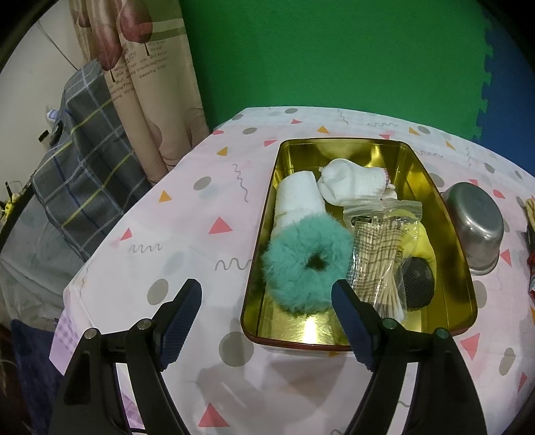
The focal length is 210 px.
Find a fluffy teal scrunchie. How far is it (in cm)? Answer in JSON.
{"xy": [309, 254], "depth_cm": 15.5}
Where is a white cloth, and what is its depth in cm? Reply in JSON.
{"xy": [344, 181], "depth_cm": 19.7}
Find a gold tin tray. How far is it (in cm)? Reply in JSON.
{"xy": [266, 324], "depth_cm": 16.1}
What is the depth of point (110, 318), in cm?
18.4
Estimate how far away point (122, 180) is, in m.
0.578
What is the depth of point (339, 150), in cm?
24.7
